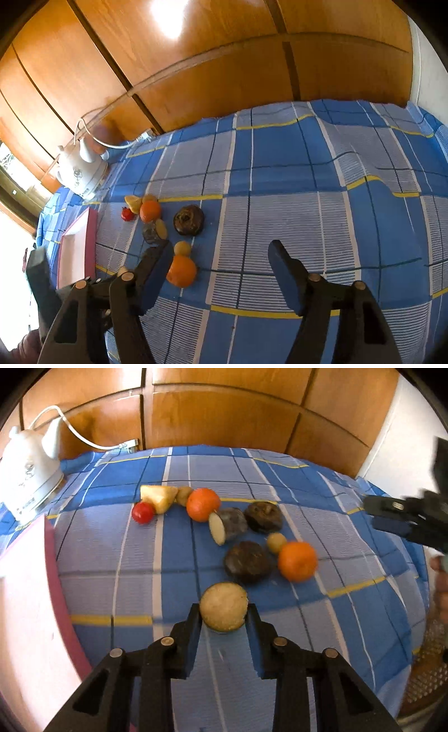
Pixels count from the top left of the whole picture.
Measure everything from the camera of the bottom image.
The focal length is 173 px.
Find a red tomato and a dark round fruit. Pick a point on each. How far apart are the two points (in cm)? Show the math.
Red tomato: at (143, 512), depth: about 17.0 cm
Dark round fruit: at (248, 561), depth: about 14.8 cm
Difference across the image: about 12.3 cm
Depth difference = 17.0 - 14.8 = 2.2 cm
Straight-line distance = sqrt(difference across the image^2 + depth difference^2) = sqrt(12.3^2 + 2.2^2) = 12.5 cm
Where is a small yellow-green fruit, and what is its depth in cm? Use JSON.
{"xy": [276, 542], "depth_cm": 17.5}
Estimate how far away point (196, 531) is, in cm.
18.7
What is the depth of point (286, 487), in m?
0.28
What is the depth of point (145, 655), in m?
0.06
